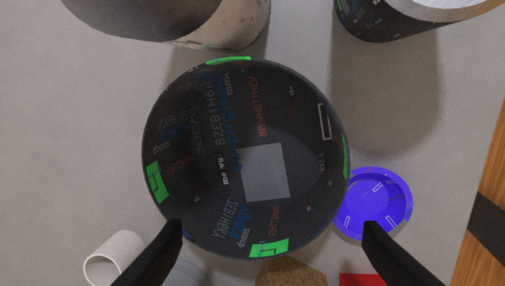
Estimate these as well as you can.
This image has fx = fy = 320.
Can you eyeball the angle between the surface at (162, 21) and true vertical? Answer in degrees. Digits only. 26
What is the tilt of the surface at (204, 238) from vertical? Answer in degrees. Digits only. 1
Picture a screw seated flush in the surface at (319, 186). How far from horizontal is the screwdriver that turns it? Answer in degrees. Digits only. 6
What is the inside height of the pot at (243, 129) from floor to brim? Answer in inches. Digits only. 2.7
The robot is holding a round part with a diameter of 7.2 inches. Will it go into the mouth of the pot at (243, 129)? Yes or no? No
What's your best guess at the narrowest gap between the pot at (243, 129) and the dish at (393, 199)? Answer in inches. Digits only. 0.3
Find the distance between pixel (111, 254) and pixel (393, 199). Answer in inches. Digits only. 9.3
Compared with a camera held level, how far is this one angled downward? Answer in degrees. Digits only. 73
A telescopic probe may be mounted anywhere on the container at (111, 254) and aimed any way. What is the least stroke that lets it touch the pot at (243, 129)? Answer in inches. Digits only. 3.6
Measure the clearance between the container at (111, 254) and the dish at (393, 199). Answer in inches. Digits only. 7.0
